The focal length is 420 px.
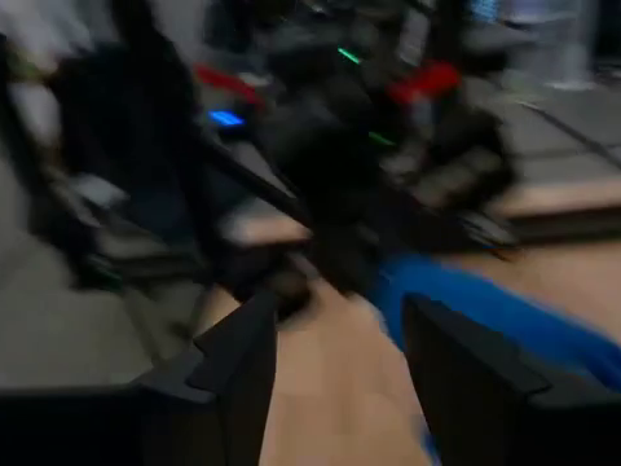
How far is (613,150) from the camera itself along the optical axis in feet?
8.473

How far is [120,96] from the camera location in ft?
5.216

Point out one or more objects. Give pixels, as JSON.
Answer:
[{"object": "bandage", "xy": [503, 325]}]

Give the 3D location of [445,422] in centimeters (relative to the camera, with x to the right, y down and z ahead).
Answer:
(2.6, 3.7, 8.1)

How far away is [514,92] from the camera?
3662 millimetres

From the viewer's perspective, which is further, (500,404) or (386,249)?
(386,249)

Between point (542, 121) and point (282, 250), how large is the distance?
349.1 centimetres

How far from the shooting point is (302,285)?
28.0 cm

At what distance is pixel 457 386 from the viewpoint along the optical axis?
7.6cm

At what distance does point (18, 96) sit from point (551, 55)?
4132 millimetres

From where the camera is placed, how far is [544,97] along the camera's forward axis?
3575 millimetres

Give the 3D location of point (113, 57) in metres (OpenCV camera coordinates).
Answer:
(-0.749, -0.665, 1.560)

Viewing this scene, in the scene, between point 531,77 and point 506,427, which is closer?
point 506,427

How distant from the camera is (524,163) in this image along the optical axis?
8.707 ft

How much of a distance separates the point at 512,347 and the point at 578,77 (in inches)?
172.89

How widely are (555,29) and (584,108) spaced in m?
0.763

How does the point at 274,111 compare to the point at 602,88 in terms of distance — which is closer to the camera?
the point at 274,111

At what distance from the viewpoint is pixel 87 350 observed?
5.646 ft
